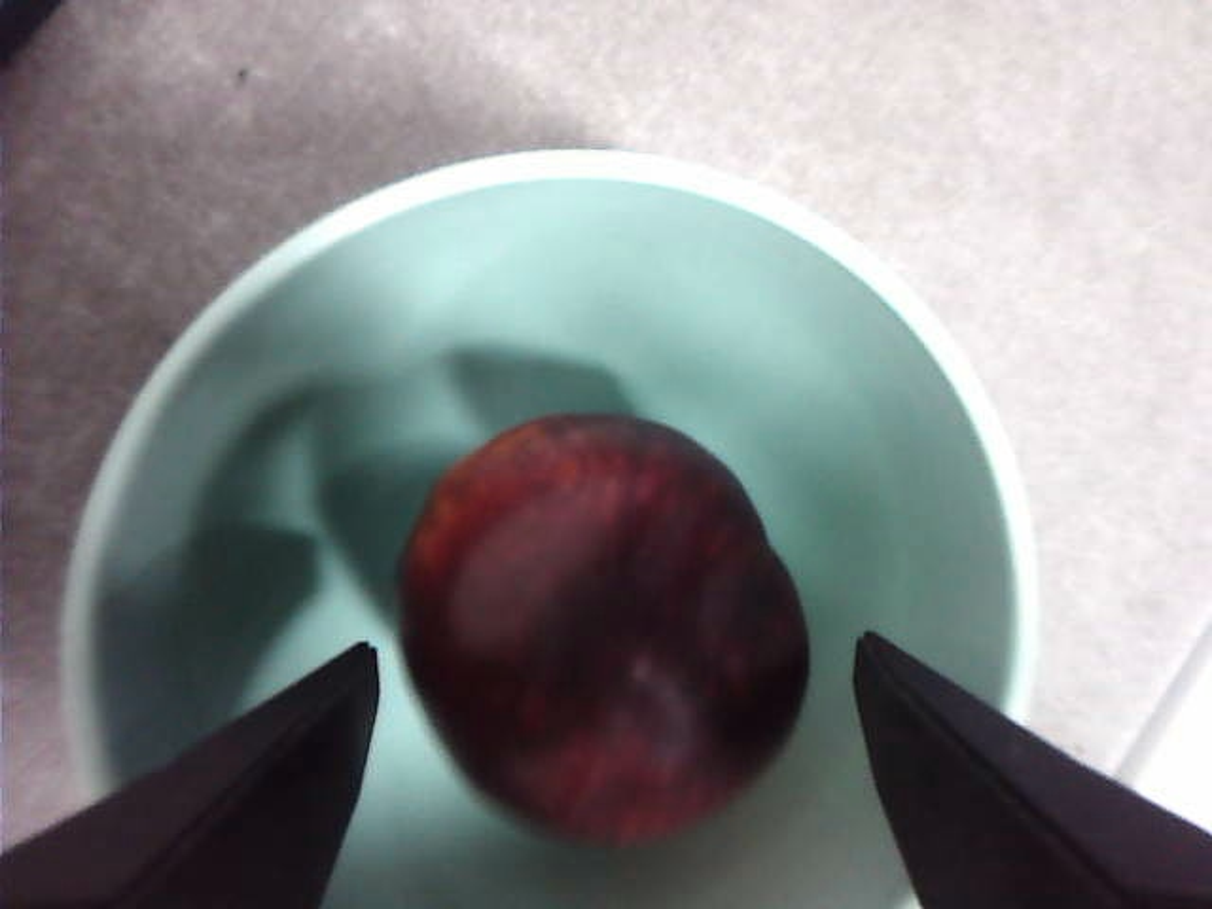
Tell me if the plum located at 601,644 would slide into a 4 cm opening without touching the sides. Write 1 for yes and 0 for no. Answer: 0
I'd like to know the distance between the bowl located at 570,171 and the plum located at 601,644. Answer: 5.8 cm.
